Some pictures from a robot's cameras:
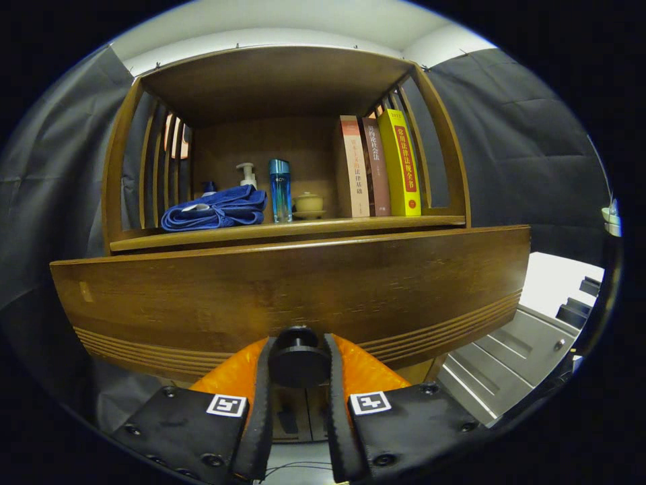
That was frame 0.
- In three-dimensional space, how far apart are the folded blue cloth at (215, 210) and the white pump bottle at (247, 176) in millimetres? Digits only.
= 285
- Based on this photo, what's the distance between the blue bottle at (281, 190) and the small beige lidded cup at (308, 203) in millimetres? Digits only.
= 89
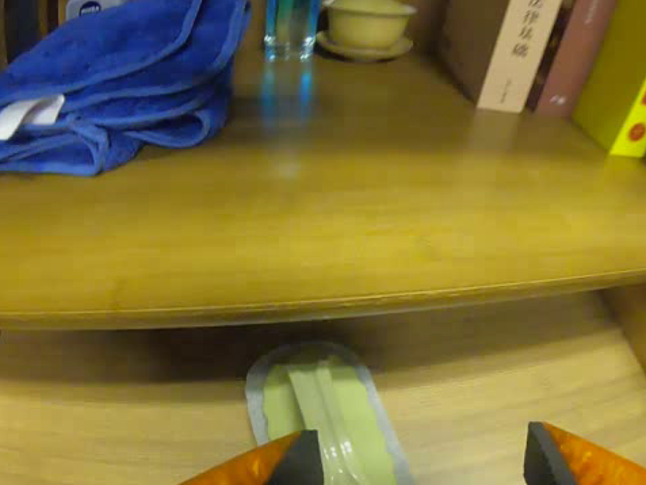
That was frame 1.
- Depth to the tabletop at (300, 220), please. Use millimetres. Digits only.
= 207
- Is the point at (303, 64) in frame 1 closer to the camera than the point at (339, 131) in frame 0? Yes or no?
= yes
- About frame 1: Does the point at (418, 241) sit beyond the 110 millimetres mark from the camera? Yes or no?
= yes
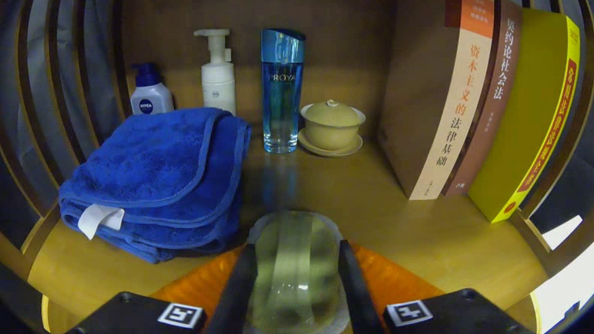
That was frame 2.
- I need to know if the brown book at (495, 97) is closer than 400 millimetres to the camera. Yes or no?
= yes
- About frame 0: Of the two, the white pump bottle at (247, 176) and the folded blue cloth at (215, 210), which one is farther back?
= white pump bottle
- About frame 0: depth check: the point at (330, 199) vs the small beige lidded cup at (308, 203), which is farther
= point at (330, 199)
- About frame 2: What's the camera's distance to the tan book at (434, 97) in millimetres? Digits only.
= 213
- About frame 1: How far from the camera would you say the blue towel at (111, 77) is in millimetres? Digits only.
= 219
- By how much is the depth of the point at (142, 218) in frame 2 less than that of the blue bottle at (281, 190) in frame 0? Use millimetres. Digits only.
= 412
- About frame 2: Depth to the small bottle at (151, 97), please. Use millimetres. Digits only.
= 311
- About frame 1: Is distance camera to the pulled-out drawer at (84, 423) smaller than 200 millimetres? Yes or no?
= no
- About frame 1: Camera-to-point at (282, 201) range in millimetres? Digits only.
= 218
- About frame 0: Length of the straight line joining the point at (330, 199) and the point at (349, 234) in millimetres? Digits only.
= 411
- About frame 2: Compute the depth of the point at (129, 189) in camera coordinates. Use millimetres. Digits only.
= 174
